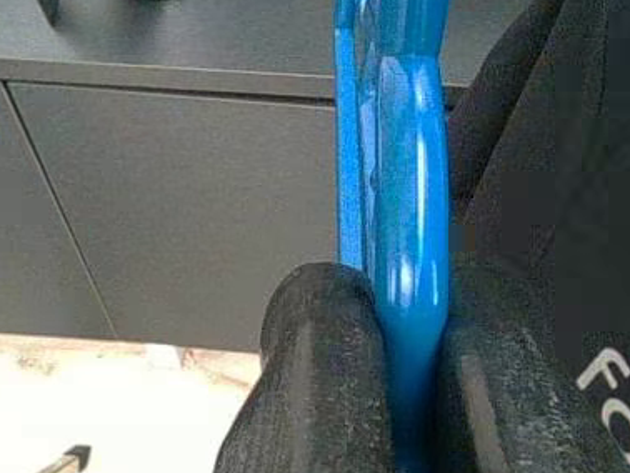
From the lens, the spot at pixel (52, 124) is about 43.7 cm away.
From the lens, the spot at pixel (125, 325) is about 65.8 cm away.
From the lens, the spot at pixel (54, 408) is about 87.0 cm away.
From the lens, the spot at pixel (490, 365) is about 6.6 cm away.
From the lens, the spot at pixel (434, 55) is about 8.4 cm away.
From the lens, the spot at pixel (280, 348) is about 7.1 cm away.
